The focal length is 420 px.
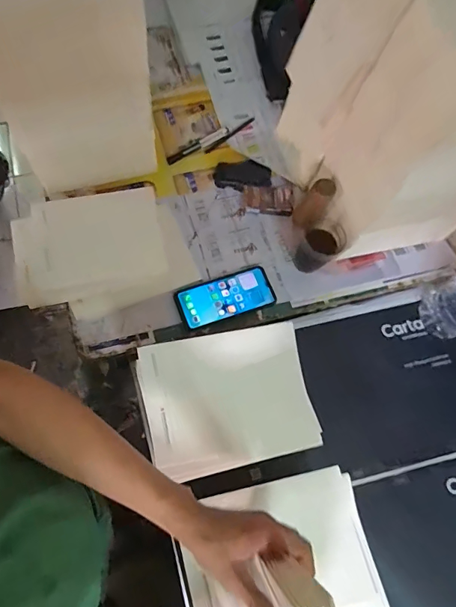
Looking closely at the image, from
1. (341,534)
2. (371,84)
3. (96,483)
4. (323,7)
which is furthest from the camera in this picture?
(323,7)

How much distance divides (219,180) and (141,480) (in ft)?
2.045

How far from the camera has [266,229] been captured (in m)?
0.835

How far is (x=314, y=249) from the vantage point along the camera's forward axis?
744 mm

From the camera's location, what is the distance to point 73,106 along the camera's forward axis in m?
0.721

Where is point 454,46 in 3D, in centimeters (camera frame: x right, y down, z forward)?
(26.8, -31.2, 57.2)

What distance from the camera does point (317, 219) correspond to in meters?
0.796

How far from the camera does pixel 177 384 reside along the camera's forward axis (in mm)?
564

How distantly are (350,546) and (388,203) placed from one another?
1.609 feet

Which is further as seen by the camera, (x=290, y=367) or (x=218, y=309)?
(x=218, y=309)

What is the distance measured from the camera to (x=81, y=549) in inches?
15.13

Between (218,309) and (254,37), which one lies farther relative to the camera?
(254,37)

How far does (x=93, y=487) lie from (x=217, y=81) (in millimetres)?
914

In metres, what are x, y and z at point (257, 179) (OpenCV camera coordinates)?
(0.050, -0.248, 0.869)

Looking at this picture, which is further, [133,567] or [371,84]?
[133,567]

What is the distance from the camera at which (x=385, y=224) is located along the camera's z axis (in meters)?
0.740

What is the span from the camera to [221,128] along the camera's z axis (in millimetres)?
930

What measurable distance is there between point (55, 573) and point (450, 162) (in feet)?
2.296

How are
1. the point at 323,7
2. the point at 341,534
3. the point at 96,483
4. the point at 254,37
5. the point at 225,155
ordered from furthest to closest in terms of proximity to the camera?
the point at 254,37, the point at 225,155, the point at 323,7, the point at 341,534, the point at 96,483

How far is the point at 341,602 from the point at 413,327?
1.678ft

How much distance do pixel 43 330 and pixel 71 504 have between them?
134.5 centimetres

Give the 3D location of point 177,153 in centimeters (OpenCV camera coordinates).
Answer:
(-11.4, -31.3, 87.8)

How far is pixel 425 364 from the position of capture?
0.828 metres
